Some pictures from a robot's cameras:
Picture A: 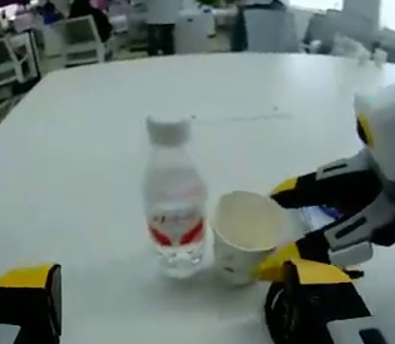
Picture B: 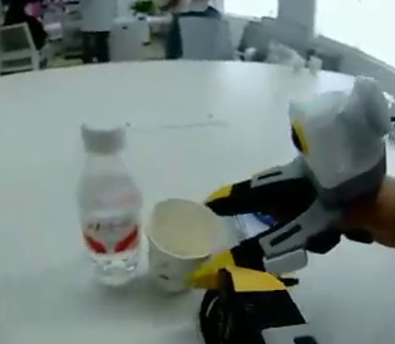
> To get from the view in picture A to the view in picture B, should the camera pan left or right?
right
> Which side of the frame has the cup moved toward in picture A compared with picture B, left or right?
right
